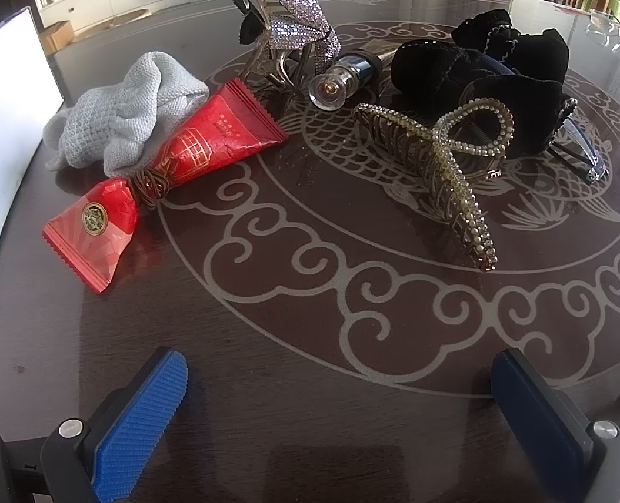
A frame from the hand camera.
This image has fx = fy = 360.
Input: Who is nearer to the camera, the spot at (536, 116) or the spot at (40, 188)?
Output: the spot at (536, 116)
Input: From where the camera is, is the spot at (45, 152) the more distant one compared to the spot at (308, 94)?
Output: yes
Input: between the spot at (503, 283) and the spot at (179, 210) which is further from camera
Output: the spot at (179, 210)
